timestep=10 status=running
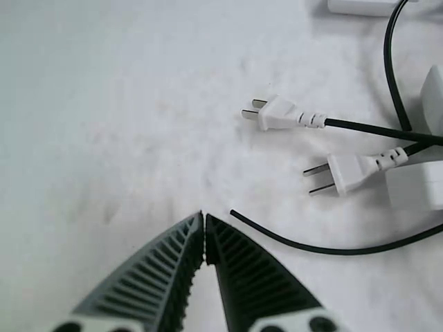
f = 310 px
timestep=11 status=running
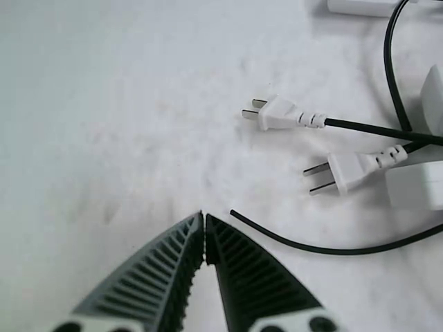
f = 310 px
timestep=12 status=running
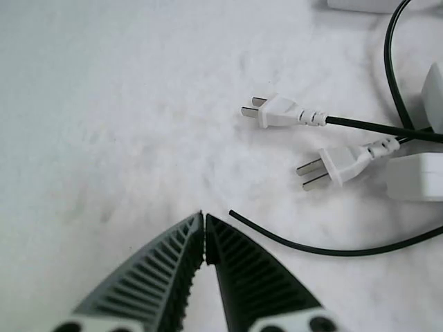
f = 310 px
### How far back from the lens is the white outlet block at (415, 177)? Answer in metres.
0.132 m.

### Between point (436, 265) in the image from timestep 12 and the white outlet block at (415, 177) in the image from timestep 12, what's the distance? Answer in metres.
0.045 m.

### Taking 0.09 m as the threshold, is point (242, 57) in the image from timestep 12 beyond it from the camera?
Yes.

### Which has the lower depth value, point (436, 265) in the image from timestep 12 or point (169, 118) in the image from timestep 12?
Point (436, 265) in the image from timestep 12.

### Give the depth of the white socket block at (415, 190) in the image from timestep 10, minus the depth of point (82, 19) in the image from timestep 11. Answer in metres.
-0.105 m.

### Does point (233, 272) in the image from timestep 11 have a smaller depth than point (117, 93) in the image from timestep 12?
Yes.

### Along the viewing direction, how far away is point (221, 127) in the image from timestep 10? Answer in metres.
0.188 m.

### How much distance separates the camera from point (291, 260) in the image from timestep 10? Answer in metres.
0.158 m.

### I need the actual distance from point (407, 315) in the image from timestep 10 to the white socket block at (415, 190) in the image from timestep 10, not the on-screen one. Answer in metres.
0.058 m.

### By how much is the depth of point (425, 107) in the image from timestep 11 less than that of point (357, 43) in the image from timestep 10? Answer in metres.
0.025 m.

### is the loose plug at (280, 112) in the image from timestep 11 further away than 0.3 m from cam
No.

